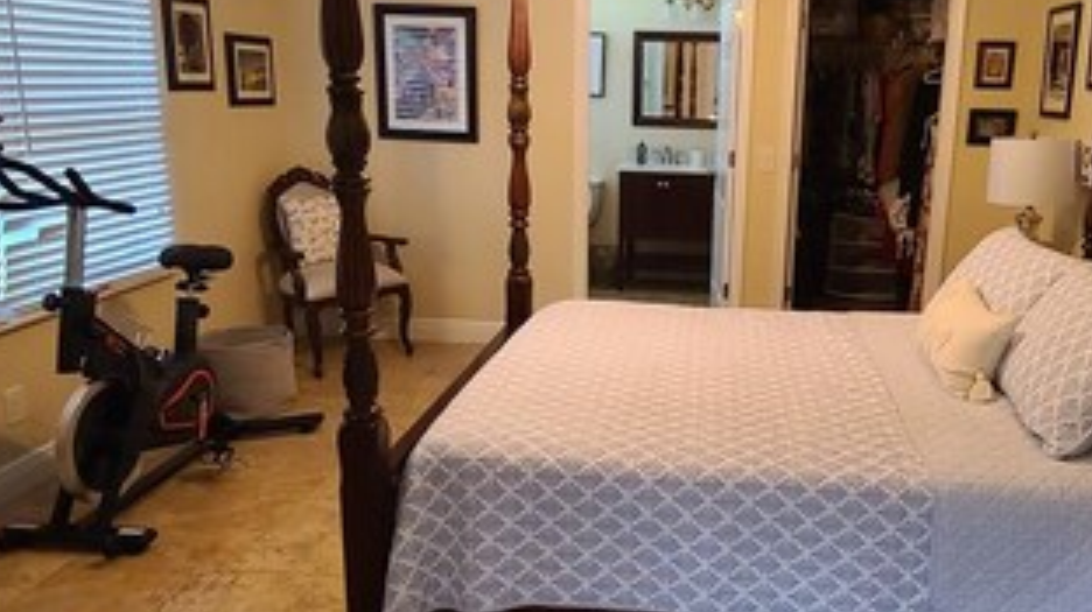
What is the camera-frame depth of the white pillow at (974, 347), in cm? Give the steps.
Opposite edges: (923, 307), (998, 366)
Physical size across the line of sight ≈ 26.1 cm
Size in the image = √((998 − 923)² + (366 − 307)²) = 95 px
Focal length ≈ 890 px
Depth = focal length × physical size / size in the image = 890 × 26.1 / 95 = 244.5 cm
